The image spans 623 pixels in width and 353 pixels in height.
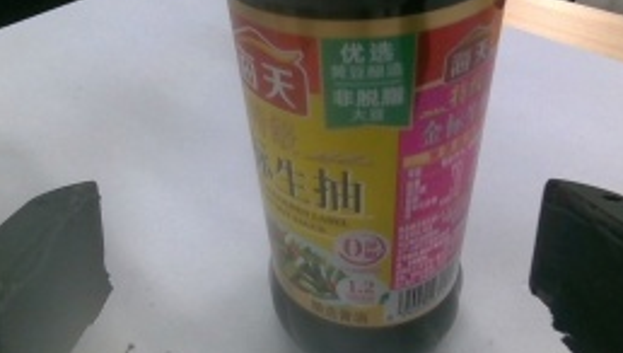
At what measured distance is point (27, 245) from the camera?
0.068 meters

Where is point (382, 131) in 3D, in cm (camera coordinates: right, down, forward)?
(1.4, -0.9, 10.9)

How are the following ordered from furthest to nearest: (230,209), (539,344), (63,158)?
(63,158) → (230,209) → (539,344)

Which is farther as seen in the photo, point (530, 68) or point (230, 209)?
point (530, 68)

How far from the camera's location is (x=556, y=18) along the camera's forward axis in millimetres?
401

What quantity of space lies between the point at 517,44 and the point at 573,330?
28.6 cm

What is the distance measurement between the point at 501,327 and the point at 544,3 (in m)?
0.316

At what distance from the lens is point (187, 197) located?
256 millimetres

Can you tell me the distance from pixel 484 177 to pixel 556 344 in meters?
0.086

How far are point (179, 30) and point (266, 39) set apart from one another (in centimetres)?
32.0

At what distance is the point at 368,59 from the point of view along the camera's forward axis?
0.323 feet

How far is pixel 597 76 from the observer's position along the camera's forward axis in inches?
12.07

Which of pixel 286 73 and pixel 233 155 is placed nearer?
pixel 286 73

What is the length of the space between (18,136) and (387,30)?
0.940 feet

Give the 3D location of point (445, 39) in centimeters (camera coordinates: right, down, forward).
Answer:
(2.5, -2.5, 9.9)

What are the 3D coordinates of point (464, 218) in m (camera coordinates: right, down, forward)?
(0.041, 0.012, 0.147)

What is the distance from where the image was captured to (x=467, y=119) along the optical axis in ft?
0.384

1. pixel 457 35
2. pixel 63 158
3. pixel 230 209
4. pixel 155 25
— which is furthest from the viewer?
pixel 155 25

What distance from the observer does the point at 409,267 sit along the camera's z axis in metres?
0.140

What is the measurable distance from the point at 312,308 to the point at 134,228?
0.120 metres

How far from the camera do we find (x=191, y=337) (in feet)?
0.643

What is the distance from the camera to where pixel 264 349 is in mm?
191

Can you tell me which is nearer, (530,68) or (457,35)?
(457,35)
